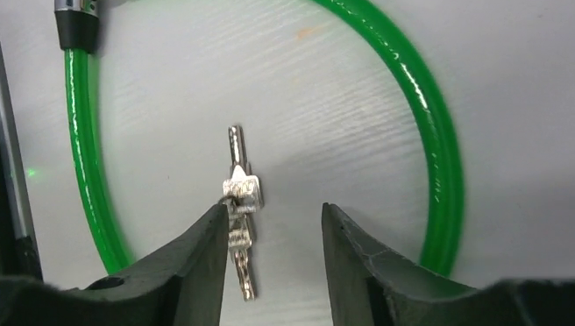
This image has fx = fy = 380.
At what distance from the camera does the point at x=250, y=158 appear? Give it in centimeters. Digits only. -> 17.7
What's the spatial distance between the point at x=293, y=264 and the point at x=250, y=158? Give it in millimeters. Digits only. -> 52
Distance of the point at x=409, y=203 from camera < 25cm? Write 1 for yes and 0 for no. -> 1
